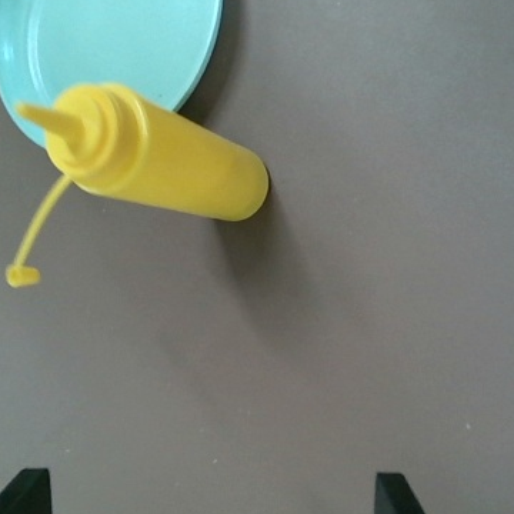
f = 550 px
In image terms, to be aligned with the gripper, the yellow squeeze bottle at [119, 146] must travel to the right.
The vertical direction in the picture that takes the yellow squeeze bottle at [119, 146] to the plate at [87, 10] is up.
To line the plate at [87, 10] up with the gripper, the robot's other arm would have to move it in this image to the right.
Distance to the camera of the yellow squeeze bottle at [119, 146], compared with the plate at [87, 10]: closer.
